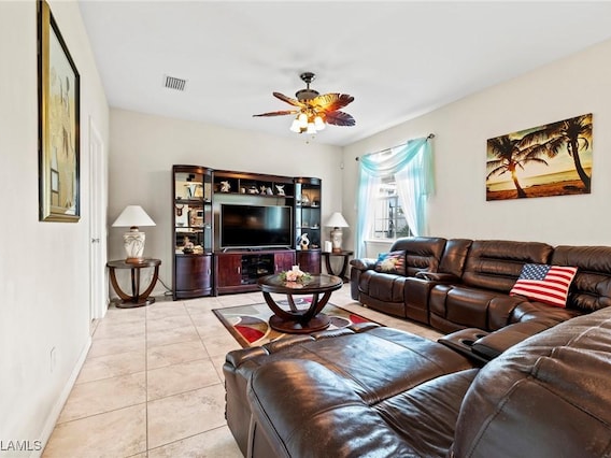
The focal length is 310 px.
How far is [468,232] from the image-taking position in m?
3.93

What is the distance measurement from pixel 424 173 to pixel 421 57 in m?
1.76

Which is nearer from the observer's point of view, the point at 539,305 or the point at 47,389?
the point at 47,389

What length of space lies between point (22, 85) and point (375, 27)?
2399 mm

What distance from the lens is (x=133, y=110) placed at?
457 cm

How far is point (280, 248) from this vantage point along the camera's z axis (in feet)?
18.0

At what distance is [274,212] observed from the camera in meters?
5.47

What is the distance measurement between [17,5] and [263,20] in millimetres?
1627

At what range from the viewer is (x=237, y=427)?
147 cm

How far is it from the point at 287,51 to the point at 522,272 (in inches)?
119

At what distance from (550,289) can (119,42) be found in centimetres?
433

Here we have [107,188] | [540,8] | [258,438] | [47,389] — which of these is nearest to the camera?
[258,438]

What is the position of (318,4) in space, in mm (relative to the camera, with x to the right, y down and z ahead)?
(100, -1655, 2315)

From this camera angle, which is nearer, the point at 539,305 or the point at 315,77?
the point at 539,305

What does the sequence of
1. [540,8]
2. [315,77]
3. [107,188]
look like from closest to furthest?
1. [540,8]
2. [315,77]
3. [107,188]

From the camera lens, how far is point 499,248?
327 cm

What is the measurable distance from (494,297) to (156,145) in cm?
479

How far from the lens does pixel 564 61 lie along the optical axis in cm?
299

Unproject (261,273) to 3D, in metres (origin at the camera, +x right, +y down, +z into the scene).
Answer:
(-0.73, 0.75, 5.26)

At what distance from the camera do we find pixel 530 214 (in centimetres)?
330

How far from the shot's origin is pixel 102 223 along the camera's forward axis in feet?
12.7

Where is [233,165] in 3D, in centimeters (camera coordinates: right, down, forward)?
(-122, -109, 538)

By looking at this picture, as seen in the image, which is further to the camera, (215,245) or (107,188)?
(215,245)
